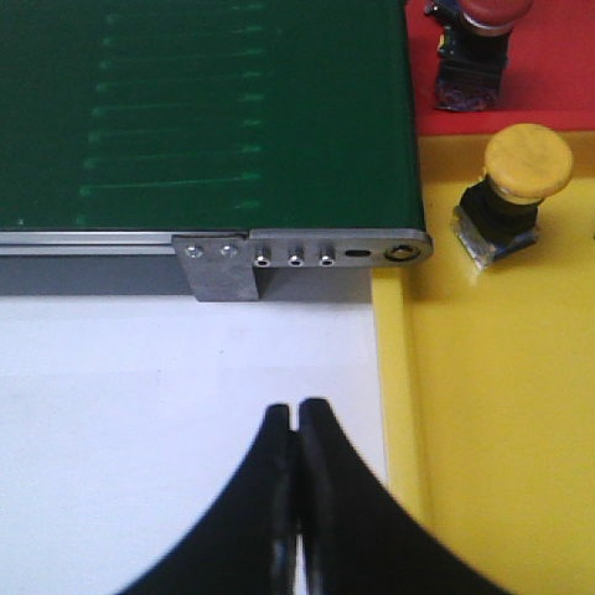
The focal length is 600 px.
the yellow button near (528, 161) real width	4 cm
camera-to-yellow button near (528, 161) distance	26 cm
